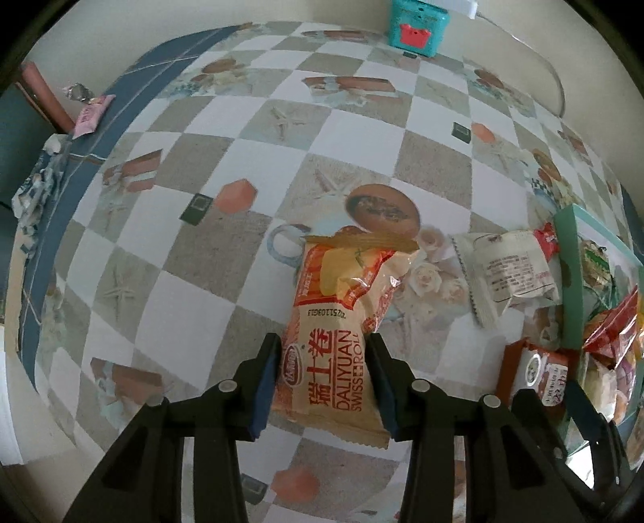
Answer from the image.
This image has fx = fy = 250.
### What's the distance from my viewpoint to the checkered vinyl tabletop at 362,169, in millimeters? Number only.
169

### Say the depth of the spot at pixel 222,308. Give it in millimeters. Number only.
146

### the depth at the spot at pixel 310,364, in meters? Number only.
0.09

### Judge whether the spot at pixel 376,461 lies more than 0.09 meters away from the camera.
Yes

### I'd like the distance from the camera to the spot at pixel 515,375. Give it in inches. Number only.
4

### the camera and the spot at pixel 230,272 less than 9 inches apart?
Yes

